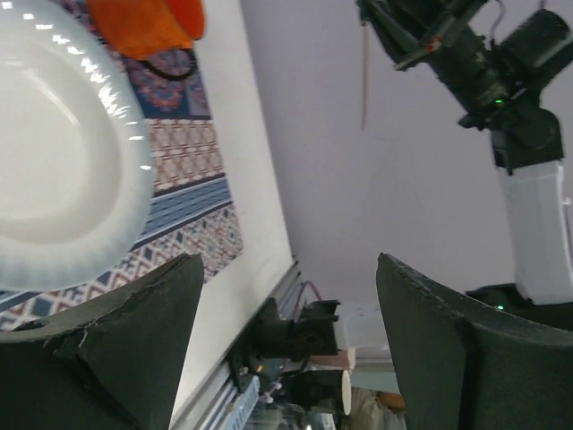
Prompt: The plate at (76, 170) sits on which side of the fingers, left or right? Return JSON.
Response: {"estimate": "left"}

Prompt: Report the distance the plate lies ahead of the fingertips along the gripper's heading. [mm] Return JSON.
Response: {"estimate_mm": 134}

